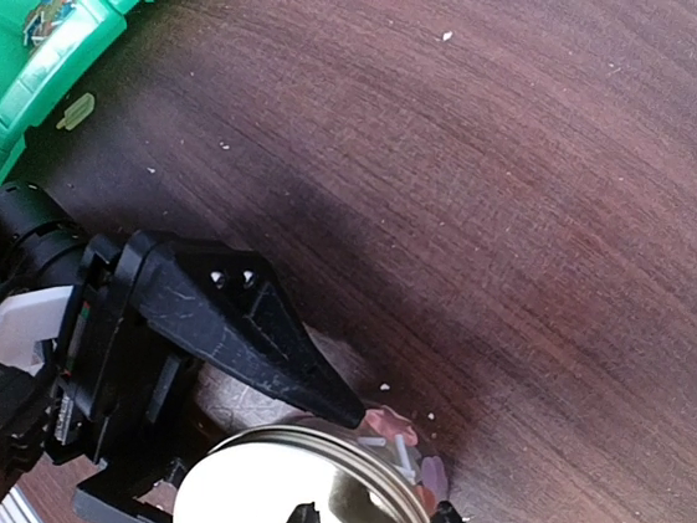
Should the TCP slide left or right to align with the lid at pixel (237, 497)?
left
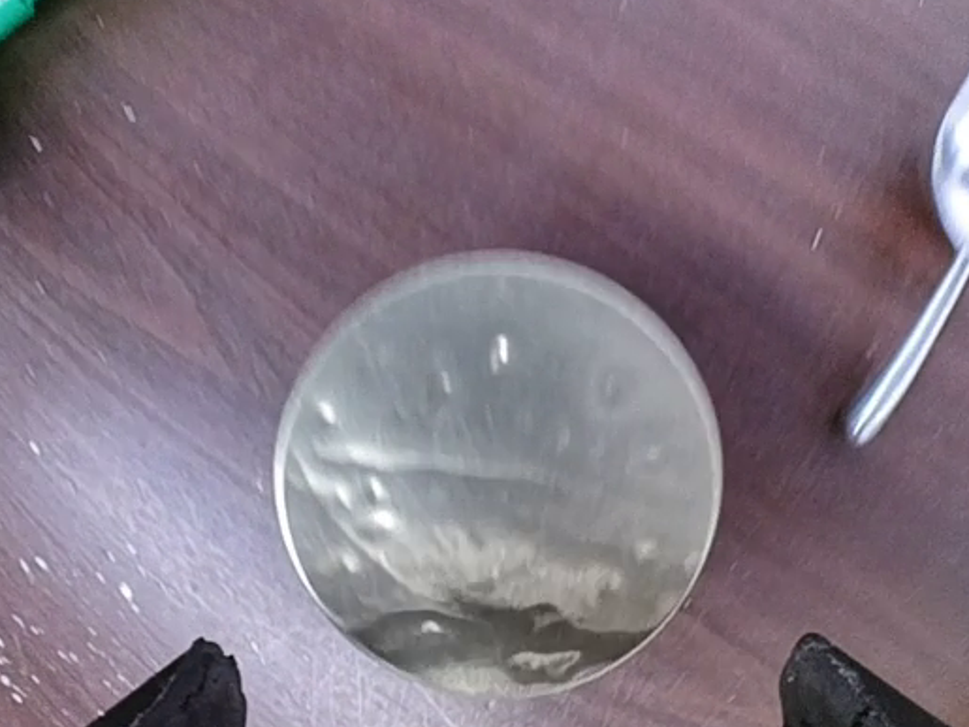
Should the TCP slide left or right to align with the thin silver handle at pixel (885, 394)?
right
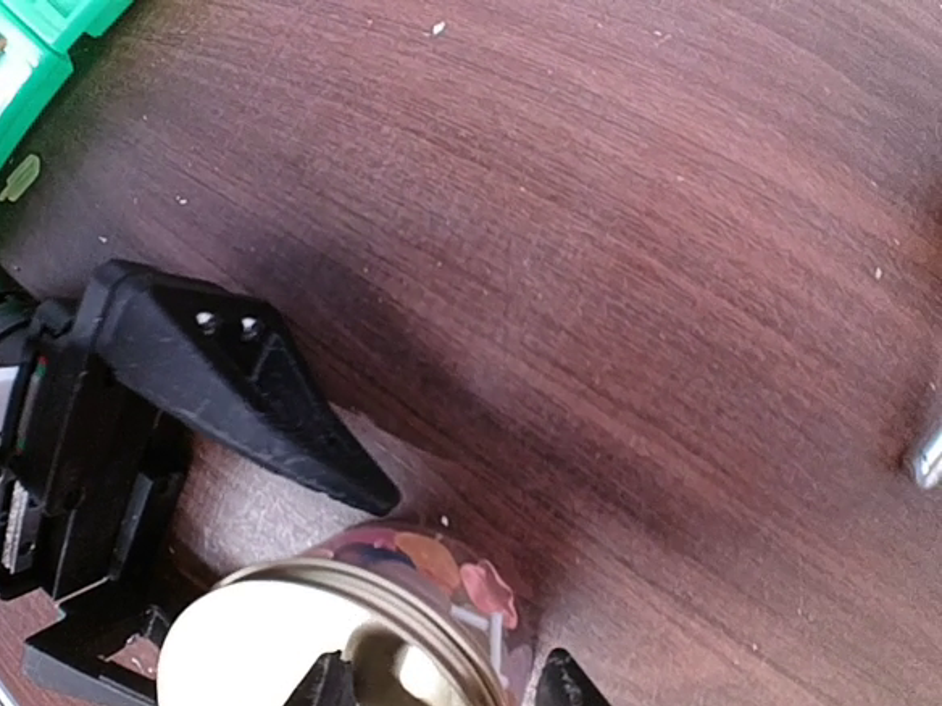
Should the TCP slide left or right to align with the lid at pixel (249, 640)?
left
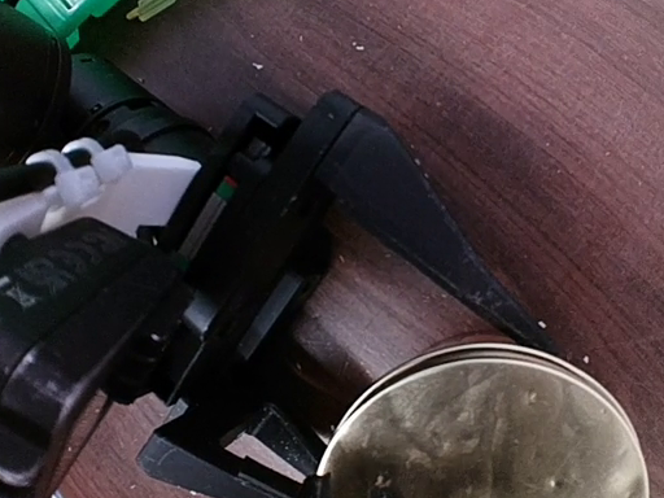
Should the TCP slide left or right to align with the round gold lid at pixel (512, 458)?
right
